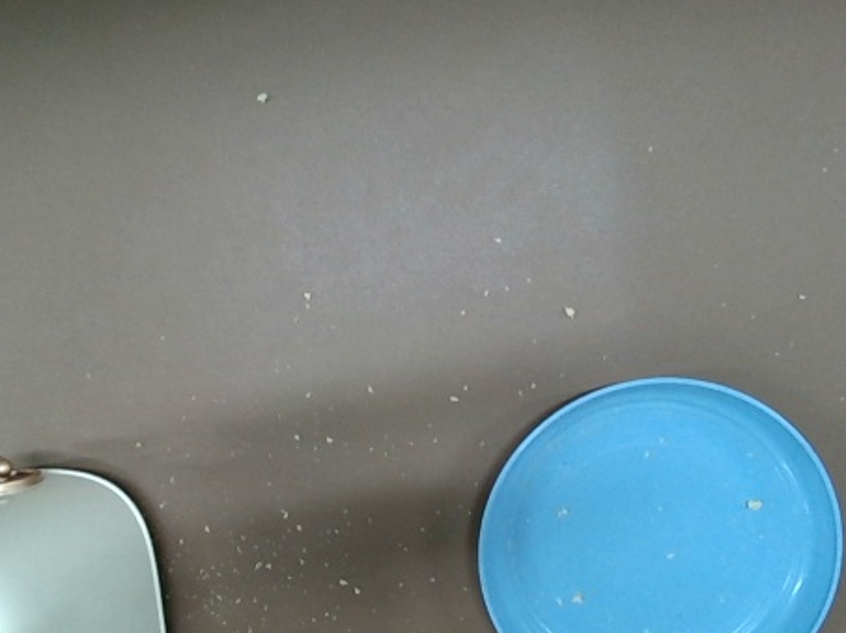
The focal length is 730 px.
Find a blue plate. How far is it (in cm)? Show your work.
Position in the image: (663, 534)
Endpoints: (510, 460), (815, 631)
Size in pixels = sqrt((815 - 510)**2 + (631 - 460)**2) = 350 px
True size ~ 19.8 cm
Distance = focal length * true size / size in pixels = 730 * 19.8 / 350 = 41.3 cm
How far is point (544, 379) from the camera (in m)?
0.414
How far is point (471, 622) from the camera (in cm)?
43.5
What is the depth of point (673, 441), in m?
0.408
